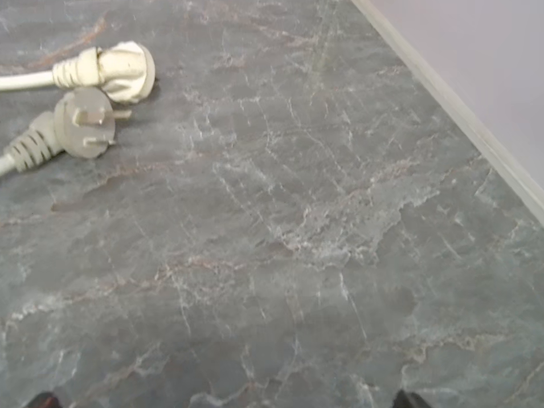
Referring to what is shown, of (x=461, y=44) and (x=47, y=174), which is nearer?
(x=47, y=174)

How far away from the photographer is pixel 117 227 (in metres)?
0.176

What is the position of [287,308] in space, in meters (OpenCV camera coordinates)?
(0.006, 0.042, 0.169)

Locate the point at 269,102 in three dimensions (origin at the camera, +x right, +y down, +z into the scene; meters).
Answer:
(-0.003, -0.062, 0.250)

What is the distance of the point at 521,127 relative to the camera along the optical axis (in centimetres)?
28.9

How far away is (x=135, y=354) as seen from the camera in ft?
0.476

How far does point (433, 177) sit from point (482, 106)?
111 millimetres

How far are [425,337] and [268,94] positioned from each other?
16.0 cm

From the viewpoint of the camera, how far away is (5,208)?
17.1cm

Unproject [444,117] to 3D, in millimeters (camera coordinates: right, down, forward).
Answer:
(112, -54, 272)

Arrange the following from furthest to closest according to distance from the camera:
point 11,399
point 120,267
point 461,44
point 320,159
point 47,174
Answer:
point 461,44 > point 320,159 > point 47,174 > point 120,267 > point 11,399

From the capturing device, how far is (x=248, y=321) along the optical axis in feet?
0.531

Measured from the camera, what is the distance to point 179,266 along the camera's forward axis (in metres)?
0.171

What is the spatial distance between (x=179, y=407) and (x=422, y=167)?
7.06 inches

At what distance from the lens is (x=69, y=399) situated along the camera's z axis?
0.132 metres

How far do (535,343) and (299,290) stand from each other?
0.101m

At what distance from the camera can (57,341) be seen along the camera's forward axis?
14.2 centimetres

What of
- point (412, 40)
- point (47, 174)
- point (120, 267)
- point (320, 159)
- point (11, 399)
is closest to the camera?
point (11, 399)

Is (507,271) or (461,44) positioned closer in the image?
(507,271)

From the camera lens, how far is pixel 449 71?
0.329 m

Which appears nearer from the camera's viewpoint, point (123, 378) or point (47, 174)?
point (123, 378)

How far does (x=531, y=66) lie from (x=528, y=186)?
92mm

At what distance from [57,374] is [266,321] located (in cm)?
8.4
